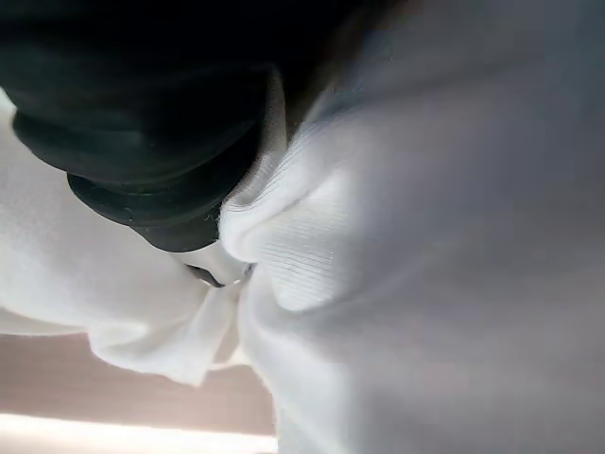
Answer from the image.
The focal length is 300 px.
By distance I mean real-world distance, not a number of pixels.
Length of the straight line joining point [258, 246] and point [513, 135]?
approximately 5.2 centimeters
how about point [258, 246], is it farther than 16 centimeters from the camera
no
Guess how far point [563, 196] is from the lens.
approximately 4.8 centimeters
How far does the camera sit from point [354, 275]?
approximately 6.0 centimeters
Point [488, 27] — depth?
approximately 5.1 centimeters
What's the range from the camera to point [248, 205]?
approximately 6.3 centimeters
